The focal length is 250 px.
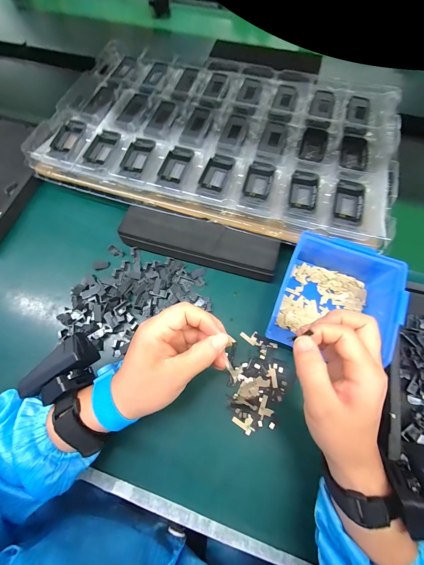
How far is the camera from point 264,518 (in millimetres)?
262

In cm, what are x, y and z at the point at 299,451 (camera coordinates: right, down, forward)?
(9.6, 18.6, 28.0)

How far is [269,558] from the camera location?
248 millimetres

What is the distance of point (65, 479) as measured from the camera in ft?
0.750

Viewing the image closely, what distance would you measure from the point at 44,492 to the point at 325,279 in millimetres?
370

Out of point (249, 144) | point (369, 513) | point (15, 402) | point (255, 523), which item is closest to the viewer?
point (369, 513)

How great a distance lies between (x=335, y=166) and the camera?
345 millimetres

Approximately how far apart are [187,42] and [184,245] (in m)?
0.611

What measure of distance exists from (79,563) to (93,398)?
12.2 centimetres

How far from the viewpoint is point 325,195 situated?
0.330 m

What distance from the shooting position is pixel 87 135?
0.377 m

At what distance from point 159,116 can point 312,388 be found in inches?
16.66

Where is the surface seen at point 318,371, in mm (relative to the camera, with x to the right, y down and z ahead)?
(80, 67, 192)

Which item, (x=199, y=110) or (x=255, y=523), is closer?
(x=255, y=523)

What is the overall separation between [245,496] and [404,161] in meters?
1.012

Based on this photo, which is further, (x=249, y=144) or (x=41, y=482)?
(x=249, y=144)

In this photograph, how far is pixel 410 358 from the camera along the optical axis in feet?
0.973

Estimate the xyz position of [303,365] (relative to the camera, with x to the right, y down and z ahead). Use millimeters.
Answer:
(71, 65, 197)

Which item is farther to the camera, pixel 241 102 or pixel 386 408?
pixel 241 102

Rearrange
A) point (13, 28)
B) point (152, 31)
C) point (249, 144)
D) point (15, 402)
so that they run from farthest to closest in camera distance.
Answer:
1. point (13, 28)
2. point (152, 31)
3. point (249, 144)
4. point (15, 402)

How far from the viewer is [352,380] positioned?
19.0 cm

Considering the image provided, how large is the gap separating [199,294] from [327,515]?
0.254 m

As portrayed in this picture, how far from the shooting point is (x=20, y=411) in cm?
22.8
